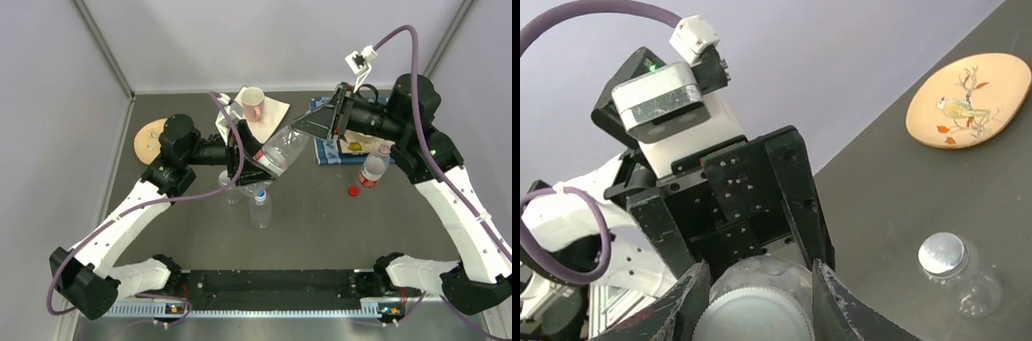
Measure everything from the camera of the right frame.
Prompt: What width must the gripper clear to close on the greyish cap seen at (943, 253)? I need it in cm. Roughly is fine.
Response: 5 centimeters

Prompt: How far do you reckon the squat bottle seen at (957, 274) is from the greyish cap seen at (943, 253)? I need it in cm. Roughly is fine.
Response: 3 centimeters

